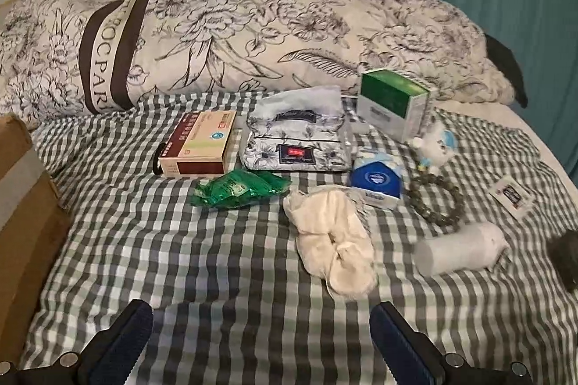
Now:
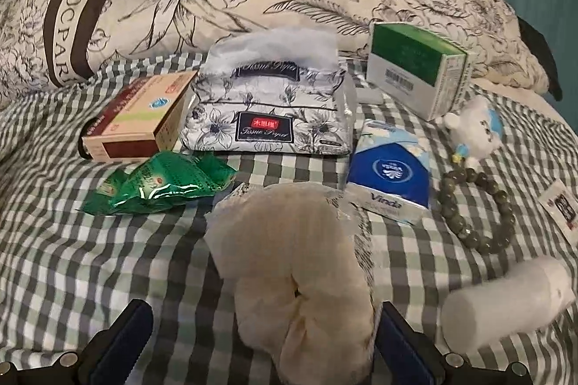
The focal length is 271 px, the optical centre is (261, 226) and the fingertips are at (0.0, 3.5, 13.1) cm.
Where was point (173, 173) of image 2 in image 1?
[249, 182]
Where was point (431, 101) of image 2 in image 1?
[403, 129]
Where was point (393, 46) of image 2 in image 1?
[376, 90]
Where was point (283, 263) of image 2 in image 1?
[327, 224]
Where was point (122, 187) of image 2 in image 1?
[212, 192]
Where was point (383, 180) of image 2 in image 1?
[371, 184]
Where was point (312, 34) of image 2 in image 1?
[324, 92]
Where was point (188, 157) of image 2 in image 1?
[251, 173]
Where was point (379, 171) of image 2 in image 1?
[369, 179]
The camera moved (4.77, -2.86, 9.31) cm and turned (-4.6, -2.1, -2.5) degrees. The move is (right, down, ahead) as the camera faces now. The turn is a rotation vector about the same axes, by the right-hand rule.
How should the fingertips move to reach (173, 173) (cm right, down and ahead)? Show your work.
Match in image 1: (249, 182)
Lens distortion: small
With the camera's turn undone = (249, 182) rotated by (4.6, 2.1, 2.5) degrees = (261, 159)
Shift in x = 261 - 173 = 88 px
Pixels from centre = 261 - 261 = 0 px
Depth = (focal length · move right - pixels from centre · move ahead) / shift = (271 · 4.77 - 0 · 9.31) / 88 = (1292.67 - 0) / 88 = 1292.67 / 88 = 14.7 cm
Right of the camera ≈ -5.0 cm
Down from the camera ≈ -3.1 cm
From the fingertips = (right, down, depth) - fingertips = (-5.0, -3.1, 14.7) - (0.0, 3.5, 13.1) = (-5.0, -6.6, 1.6) cm
Between the fingers? no
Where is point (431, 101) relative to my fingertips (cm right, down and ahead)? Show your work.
Match in image 1: (403, 129)
Lens distortion: too large to triangulate
Depth by eye ≈ 19.0 cm
Right of the camera ≈ 15.4 cm
Down from the camera ≈ -11.3 cm
From the fingertips = (right, down, depth) - fingertips = (15.4, -11.3, 19.0) - (0.0, 3.5, 13.1) = (15.4, -14.8, 5.9) cm
Between the fingers? no
